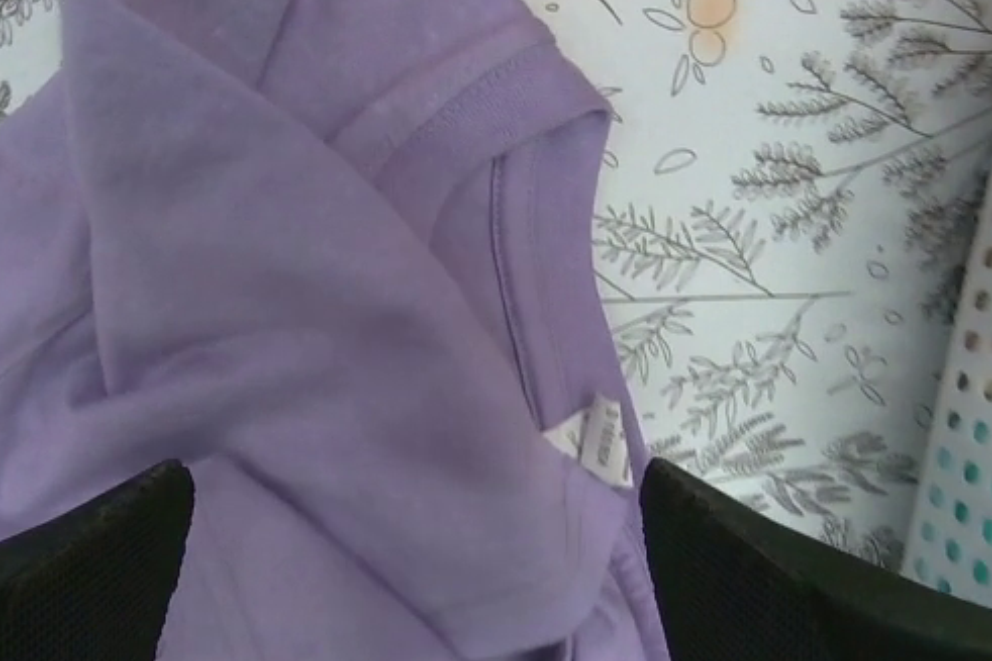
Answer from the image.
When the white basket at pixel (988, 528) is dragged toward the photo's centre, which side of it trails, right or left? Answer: Right.
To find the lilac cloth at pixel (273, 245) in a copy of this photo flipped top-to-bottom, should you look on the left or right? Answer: Left.
